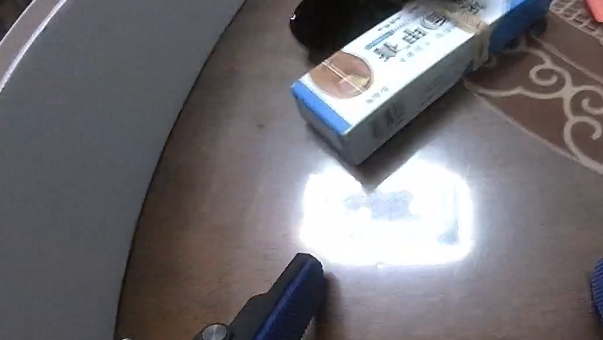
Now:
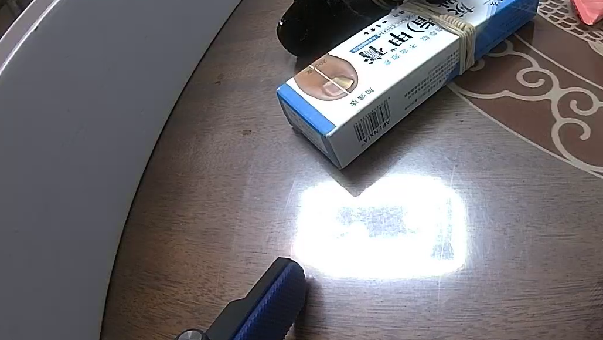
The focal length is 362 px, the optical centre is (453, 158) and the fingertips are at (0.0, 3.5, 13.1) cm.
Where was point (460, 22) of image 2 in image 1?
[474, 20]
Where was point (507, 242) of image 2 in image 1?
[518, 241]
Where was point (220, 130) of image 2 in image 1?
[233, 124]
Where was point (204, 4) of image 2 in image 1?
out of view
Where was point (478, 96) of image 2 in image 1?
[492, 93]
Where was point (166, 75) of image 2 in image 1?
[177, 68]
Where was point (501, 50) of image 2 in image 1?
[514, 46]
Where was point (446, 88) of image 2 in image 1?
[460, 85]
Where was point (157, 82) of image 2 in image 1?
[169, 75]
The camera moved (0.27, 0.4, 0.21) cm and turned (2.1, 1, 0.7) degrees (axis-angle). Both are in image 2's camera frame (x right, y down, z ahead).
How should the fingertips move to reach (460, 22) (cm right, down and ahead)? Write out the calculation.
In image 1: (474, 20)
Lens distortion: small
Corrected for the turn = (474, 20) rotated by (-2.1, -1, -0.7) degrees = (466, 35)
Disparity in y = 35 − 22 = 13 px
Pixels from centre = 35 − 158 = -123 px
Depth = (focal length × move down − pixels from centre × move ahead) ÷ disparity = (362 × 0.4 − (-123) × 0.21) ÷ 13 = (144.8 − (-25.83)) ÷ 13 = 170.63 ÷ 13 = 13.1 cm
Right of the camera ≈ 0.3 cm
Down from the camera ≈ -5.2 cm
From the fingertips = (right, down, depth) − fingertips = (0.3, -5.2, 13.1) − (0.0, 3.5, 13.1) = (0.3, -8.7, 0.0) cm
Between the fingers? no
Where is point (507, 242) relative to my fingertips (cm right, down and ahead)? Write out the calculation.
In image 1: (518, 241)
Lens distortion: small
Corrected for the turn = (518, 241) rotated by (-2.1, -1, -0.7) degrees = (513, 254)
Disparity in y = 254 − 242 = 12 px
Pixels from centre = 254 − 158 = 96 px
Depth = (focal length × move down − pixels from centre × move ahead) ÷ disparity = (362 × 0.4 − 96 × 0.21) ÷ 12 = (144.8 − 20.16) ÷ 12 = 124.64 ÷ 12 = 10.4 cm
Right of the camera = (x − centre x) × depth ÷ focal length = (507 − 453) × 10.4 ÷ 362 = 1.6 cm
Down from the camera = (y − centre y) × depth ÷ focal length = (242 − 158) × 10.4 ÷ 362 = 2.4 cm
From the fingertips = (right, down, depth) − fingertips = (1.6, 2.4, 10.4) − (0.0, 3.5, 13.1) = (1.6, -1.1, -2.7) cm
Between the fingers? maybe
